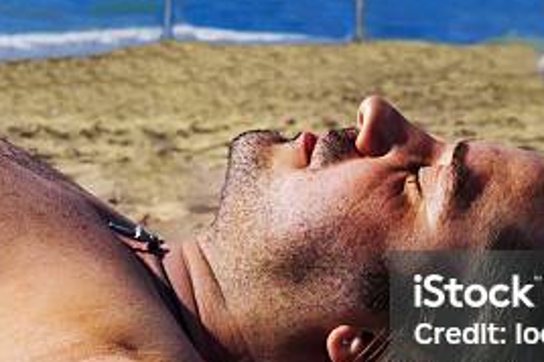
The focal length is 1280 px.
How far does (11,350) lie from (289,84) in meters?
11.1

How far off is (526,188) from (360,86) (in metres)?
10.5

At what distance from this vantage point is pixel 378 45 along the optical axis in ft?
58.4

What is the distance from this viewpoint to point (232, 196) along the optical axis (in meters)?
2.30

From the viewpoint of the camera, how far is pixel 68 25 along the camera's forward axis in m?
23.3

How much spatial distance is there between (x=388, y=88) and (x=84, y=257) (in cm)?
1059

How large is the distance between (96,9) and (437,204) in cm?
2761

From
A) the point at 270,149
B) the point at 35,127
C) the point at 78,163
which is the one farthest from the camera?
the point at 35,127

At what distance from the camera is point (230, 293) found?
2.24m

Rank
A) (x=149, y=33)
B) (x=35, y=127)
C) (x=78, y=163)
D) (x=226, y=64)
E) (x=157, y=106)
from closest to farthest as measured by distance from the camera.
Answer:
1. (x=78, y=163)
2. (x=35, y=127)
3. (x=157, y=106)
4. (x=226, y=64)
5. (x=149, y=33)

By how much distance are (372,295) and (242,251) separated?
247 mm

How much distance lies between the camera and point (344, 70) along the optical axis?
1447 centimetres

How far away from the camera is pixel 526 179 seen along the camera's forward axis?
2228 millimetres

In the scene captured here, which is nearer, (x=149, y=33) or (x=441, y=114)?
(x=441, y=114)

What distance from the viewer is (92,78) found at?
1309 cm

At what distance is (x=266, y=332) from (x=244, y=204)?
23cm

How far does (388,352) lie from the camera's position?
213cm

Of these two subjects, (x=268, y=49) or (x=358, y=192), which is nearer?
(x=358, y=192)

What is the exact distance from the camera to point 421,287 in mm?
2110

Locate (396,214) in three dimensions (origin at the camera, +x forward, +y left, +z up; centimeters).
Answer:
(216, -21, -6)

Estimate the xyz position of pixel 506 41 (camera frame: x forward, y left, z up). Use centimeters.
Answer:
(2189, -402, 239)

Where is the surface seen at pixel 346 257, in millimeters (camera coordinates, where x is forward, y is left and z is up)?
(2137, -124, -127)

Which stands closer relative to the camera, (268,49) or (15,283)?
(15,283)
